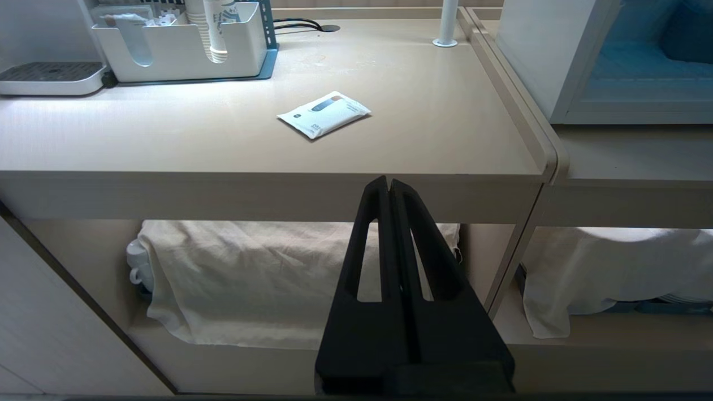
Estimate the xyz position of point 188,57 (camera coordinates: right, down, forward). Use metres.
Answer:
(-0.314, -0.266, 0.691)

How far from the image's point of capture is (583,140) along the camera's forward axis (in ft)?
1.804

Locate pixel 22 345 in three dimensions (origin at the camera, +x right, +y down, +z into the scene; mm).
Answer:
(-823, 358, 902)

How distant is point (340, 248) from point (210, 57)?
0.455 metres

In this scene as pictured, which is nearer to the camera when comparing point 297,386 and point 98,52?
point 98,52

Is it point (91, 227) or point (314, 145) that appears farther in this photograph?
point (91, 227)

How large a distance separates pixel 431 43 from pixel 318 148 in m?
0.489

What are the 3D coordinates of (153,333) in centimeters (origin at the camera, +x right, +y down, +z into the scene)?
(-48.5, 31.9, 87.5)

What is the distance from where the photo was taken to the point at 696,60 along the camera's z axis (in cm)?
61.2

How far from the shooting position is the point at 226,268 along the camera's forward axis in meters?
0.841

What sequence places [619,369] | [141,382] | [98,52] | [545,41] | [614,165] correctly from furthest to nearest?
1. [141,382]
2. [619,369]
3. [98,52]
4. [545,41]
5. [614,165]

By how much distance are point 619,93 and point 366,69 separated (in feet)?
1.444

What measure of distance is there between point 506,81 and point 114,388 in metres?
1.295

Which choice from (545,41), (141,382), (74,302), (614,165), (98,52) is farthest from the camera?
(141,382)

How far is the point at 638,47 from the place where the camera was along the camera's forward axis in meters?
0.658

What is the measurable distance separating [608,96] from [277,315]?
2.535ft

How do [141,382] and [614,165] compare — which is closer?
[614,165]

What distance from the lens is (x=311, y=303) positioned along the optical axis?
2.784ft

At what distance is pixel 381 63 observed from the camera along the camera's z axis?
782 mm

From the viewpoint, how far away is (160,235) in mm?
832

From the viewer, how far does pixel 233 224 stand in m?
0.845

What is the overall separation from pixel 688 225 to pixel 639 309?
438mm

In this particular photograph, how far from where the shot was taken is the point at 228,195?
0.533 m
